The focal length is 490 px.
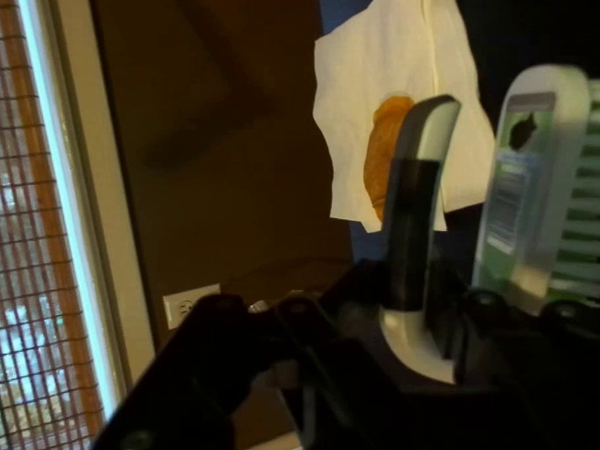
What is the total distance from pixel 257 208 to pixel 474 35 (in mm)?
778

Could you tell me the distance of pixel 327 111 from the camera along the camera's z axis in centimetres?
44.8

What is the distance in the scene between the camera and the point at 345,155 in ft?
1.457

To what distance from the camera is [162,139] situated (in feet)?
3.128

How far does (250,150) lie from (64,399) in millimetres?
621

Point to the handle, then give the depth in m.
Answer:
(413,240), 0.151 m

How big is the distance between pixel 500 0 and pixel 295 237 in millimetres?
834

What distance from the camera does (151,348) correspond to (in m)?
0.971

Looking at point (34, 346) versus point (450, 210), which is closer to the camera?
point (450, 210)

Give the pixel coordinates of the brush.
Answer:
[535, 194]

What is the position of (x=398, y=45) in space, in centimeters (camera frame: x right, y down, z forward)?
(7.0, -12.8, 34.6)

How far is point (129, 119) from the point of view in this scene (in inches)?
36.52

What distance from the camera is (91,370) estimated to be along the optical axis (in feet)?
3.240

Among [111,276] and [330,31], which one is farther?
[111,276]

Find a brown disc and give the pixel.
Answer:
(381,153)

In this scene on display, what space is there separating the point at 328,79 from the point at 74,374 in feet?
2.738

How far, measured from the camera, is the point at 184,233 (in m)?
0.988

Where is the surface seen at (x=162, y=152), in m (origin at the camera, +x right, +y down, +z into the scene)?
(-0.268, -0.141, 0.956)

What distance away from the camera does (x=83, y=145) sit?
0.894m

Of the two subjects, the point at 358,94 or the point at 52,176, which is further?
the point at 52,176
